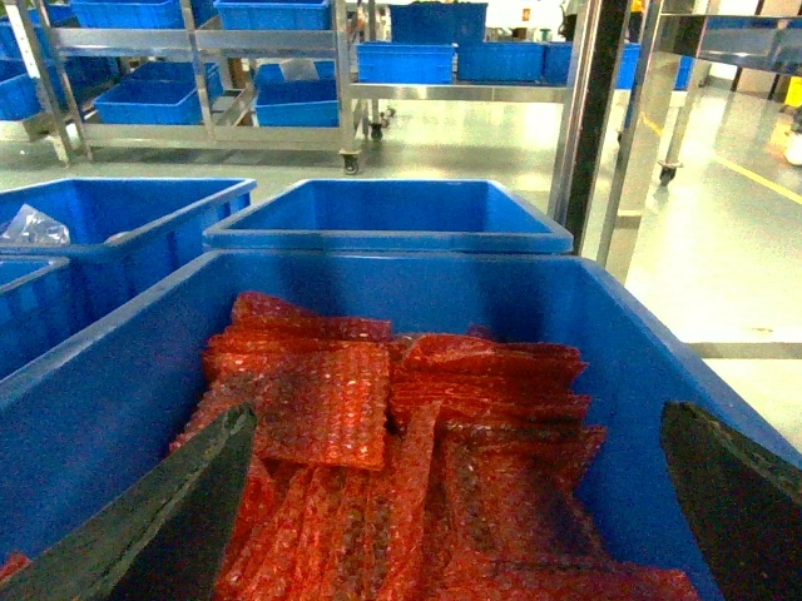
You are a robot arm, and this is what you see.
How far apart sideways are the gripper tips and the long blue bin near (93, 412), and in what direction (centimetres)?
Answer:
For the long blue bin near (93, 412): 18.6 cm to the left.
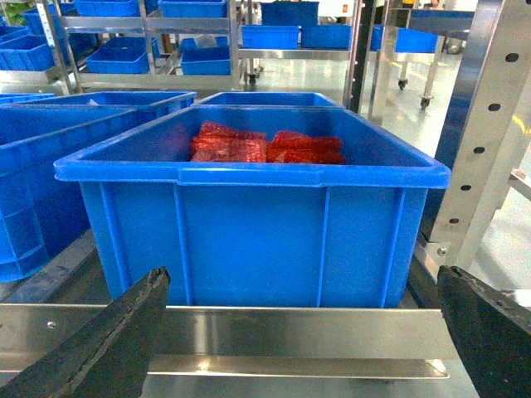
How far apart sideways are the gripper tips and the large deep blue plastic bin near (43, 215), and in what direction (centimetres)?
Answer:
For the large deep blue plastic bin near (43, 215): 30.5 cm to the left.
